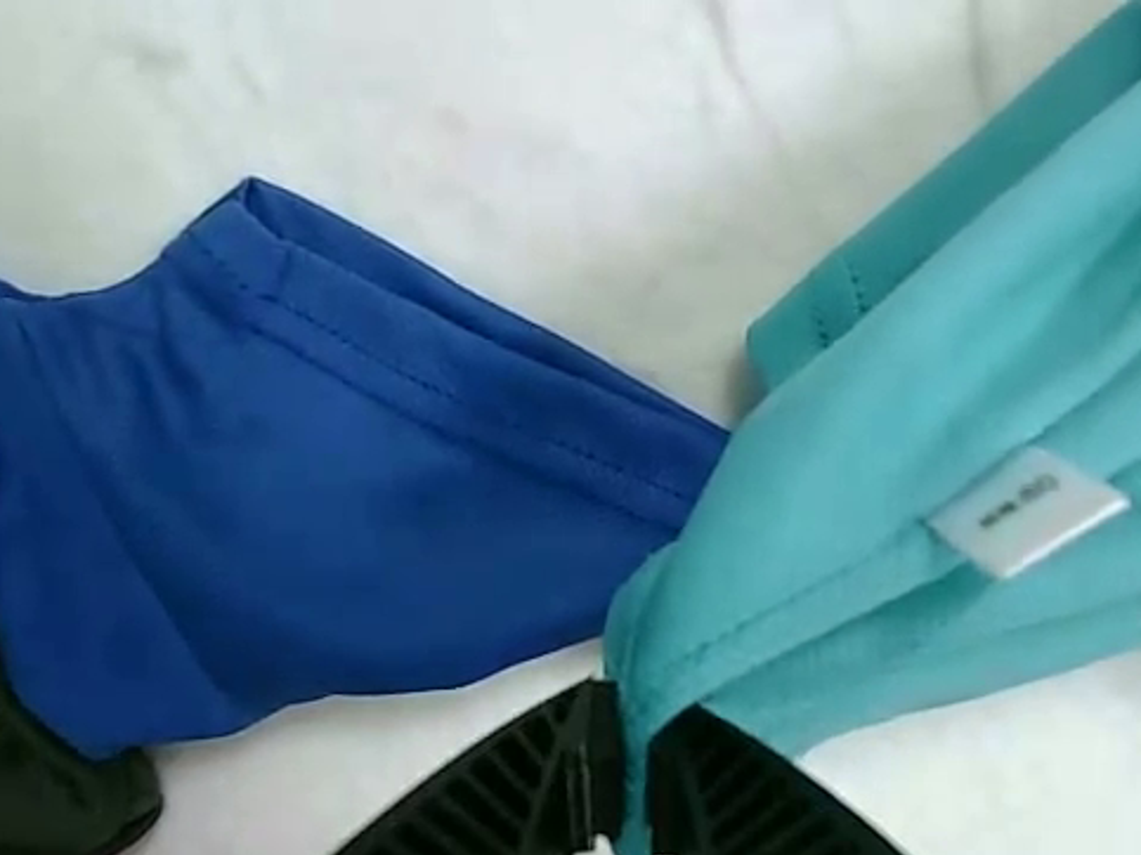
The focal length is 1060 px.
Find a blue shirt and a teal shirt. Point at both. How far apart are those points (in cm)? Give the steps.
Blue shirt: at (235, 471), depth: about 18.4 cm
Teal shirt: at (1064, 405), depth: about 13.0 cm
Offset across the image: about 12.4 cm
Depth offset = 18.4 - 13.0 = 5.4 cm
Total distance = sqrt(offset across the image^2 + depth offset^2) = sqrt(12.4^2 + 5.4^2) = 13.5 cm
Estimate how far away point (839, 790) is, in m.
0.20
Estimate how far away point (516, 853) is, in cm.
10.1
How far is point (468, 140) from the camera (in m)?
0.18
